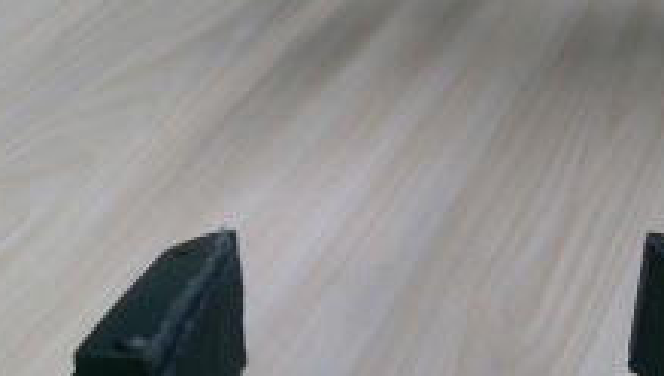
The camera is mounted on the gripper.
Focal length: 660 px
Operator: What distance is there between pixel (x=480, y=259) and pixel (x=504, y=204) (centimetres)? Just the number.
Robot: 2.5
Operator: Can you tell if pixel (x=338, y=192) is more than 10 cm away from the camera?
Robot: Yes.
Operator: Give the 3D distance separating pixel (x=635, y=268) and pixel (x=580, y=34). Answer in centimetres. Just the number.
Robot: 12.8
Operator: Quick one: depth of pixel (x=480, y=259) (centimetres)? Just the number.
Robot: 20.6
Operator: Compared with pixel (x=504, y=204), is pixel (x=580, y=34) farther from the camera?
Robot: Yes.
